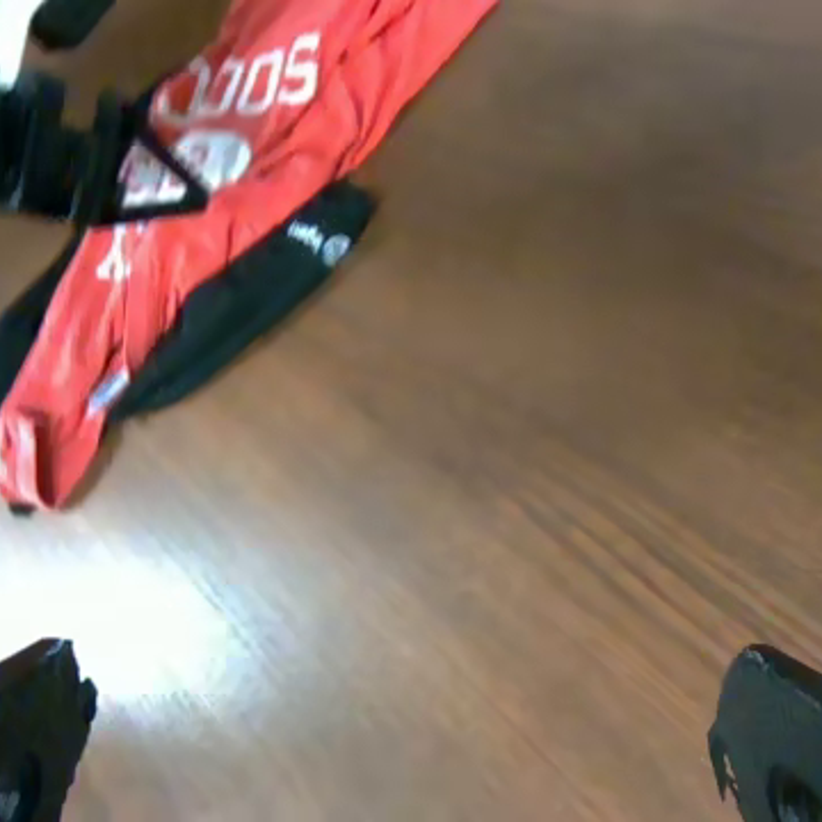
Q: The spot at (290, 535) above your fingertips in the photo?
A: Yes
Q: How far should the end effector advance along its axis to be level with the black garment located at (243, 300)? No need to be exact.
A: 38 centimeters
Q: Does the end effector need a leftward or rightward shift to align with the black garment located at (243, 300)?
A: Left
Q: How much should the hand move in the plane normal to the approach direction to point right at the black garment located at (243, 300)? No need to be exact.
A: 10 centimeters left, then 6 centimeters down
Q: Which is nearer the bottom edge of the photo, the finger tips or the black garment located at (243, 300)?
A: The finger tips
